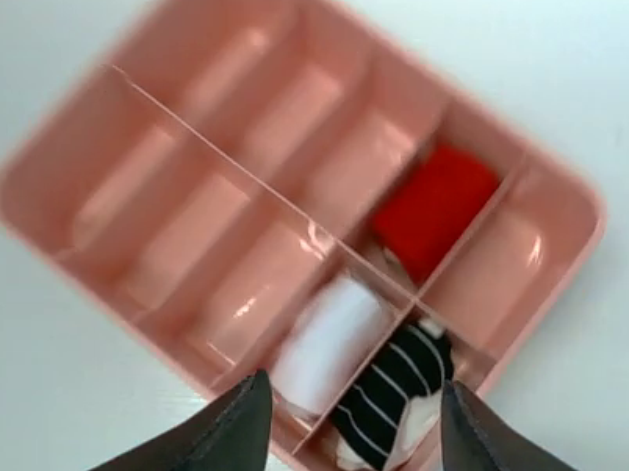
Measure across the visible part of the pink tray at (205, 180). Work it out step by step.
Physical size ≈ 29.3 cm
Opposite edges: (97, 67), (501, 368)
Apparent size = √((501 - 97)² + (368 - 67)²) = 504 px
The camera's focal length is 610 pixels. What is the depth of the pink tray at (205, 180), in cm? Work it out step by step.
Distance from the camera = focal length × physical size / apparent size = 610 × 29.3 / 504 = 35.5 cm
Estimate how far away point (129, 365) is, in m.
0.415
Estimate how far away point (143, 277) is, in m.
0.382
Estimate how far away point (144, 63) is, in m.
0.370
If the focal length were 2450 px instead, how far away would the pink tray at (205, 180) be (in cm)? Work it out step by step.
Distance from the camera = focal length × physical size / apparent size = 2450 × 29.3 / 504 = 142.4 cm
